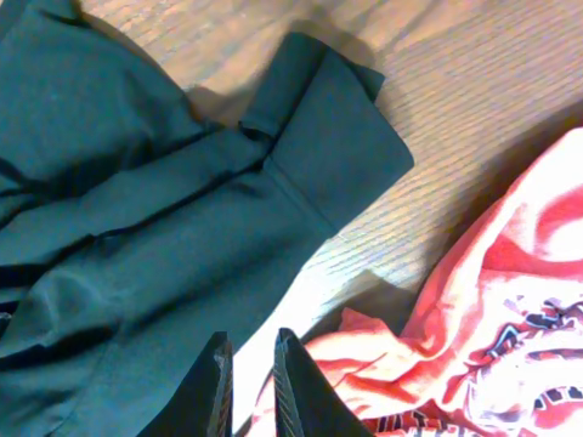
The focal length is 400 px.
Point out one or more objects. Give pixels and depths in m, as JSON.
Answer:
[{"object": "red printed tee", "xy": [522, 302], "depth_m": 0.275}, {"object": "shirt", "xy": [108, 219], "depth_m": 0.261}]

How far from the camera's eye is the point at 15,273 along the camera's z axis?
26.6 cm

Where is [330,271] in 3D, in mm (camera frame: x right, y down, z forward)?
(27, 37, 283)

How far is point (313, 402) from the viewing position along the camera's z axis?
0.202ft

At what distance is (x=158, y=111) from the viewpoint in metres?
0.26

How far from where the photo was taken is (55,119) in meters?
0.26

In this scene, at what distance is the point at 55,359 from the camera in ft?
0.87

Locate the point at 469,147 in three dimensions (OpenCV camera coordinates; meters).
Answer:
(0.114, -0.046, 0.267)

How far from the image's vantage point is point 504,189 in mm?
273

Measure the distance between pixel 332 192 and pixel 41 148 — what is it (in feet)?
0.68

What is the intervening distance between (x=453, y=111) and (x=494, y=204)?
0.214ft

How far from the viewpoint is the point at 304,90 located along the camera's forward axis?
0.25 m

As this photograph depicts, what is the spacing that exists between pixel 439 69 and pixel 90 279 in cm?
26.9

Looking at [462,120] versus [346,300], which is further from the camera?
[346,300]

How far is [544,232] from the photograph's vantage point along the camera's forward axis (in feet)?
0.86

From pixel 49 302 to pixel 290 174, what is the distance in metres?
0.19
